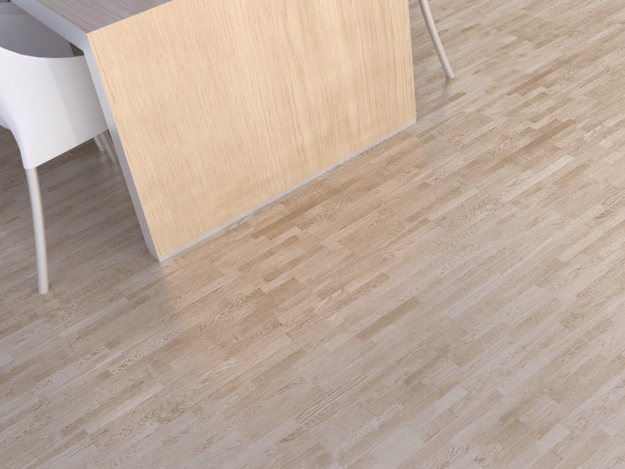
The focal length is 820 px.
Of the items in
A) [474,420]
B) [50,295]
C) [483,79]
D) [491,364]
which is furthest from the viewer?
[483,79]

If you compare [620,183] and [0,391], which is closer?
[0,391]

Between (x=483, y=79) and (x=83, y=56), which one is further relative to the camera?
(x=483, y=79)

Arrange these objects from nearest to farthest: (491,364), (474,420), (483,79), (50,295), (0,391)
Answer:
(474,420) < (491,364) < (0,391) < (50,295) < (483,79)

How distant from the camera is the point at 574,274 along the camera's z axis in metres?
2.09

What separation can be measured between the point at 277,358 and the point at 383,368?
261 mm

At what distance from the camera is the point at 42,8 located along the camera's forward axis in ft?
6.94

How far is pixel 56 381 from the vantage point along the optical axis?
205 cm

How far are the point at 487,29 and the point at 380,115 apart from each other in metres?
0.89

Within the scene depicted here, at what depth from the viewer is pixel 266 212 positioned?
248cm

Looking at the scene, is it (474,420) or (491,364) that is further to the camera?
(491,364)

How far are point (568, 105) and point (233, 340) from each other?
142 cm

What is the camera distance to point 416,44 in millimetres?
3216

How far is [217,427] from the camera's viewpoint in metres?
1.87

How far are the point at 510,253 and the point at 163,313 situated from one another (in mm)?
937

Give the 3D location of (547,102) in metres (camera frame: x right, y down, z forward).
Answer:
(0.80, -0.45, 2.75)

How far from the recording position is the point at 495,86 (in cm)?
288

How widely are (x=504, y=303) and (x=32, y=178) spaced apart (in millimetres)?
1267

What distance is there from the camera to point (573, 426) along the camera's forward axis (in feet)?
5.72

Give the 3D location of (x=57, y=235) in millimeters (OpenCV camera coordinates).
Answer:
(-784, 2, 2529)

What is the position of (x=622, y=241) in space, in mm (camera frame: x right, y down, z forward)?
(823, 19, 2163)

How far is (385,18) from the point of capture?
8.08ft

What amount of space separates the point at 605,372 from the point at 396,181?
0.91 m
